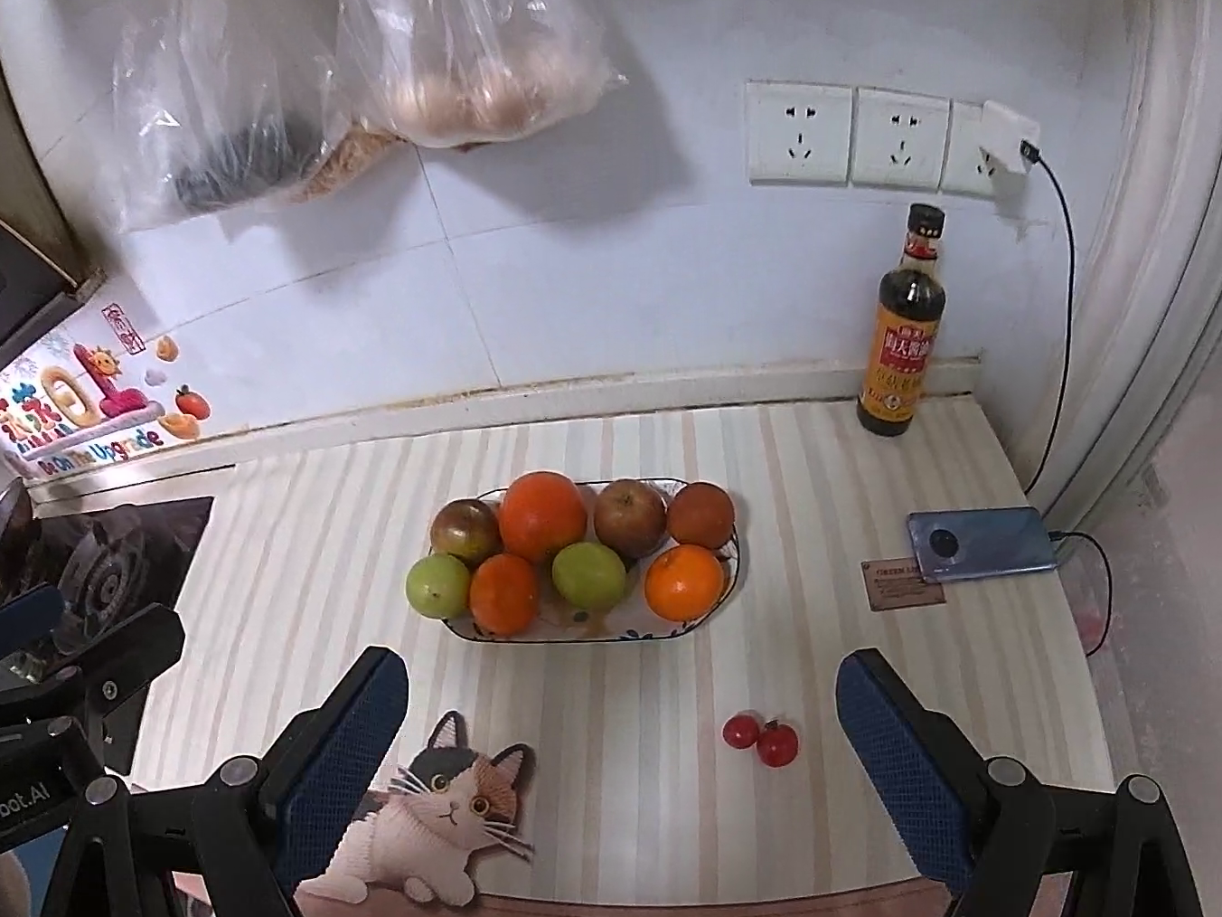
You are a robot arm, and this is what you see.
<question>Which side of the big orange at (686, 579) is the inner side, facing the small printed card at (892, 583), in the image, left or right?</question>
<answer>right</answer>
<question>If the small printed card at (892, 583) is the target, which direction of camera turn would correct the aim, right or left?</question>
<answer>right</answer>
